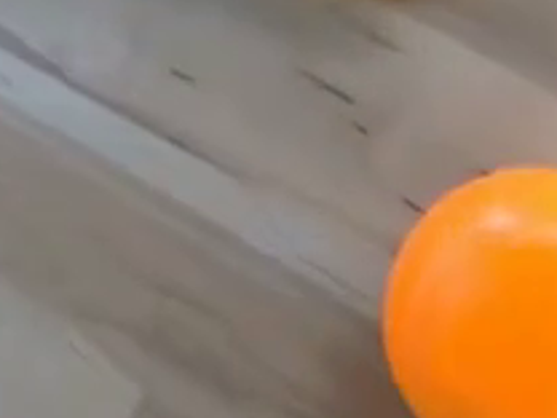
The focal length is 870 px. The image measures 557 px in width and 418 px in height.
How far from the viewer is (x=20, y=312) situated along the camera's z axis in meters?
0.210

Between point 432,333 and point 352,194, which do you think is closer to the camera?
point 432,333

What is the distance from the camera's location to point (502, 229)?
0.144 m

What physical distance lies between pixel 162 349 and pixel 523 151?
0.090 metres

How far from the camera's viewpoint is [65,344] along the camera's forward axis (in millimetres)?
206

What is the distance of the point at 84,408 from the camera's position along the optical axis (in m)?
0.204

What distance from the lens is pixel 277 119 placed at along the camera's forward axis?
19.6 centimetres

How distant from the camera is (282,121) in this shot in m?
0.195

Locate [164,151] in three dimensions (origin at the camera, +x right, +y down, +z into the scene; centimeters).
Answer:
(-2.4, -1.2, 20.2)

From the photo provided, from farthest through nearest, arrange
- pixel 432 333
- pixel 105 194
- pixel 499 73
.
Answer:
pixel 105 194
pixel 499 73
pixel 432 333

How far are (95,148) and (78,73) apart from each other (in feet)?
0.055

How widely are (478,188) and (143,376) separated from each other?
90 mm

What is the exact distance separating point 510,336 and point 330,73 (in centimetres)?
7.8

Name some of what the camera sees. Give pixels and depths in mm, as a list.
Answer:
- orange fruit (536, 320): 137 mm

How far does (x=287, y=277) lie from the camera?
19.2 cm

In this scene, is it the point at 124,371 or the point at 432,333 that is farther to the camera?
the point at 124,371

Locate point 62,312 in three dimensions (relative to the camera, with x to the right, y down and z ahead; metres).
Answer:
(-0.047, 0.024, 0.207)

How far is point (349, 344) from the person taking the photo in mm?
187
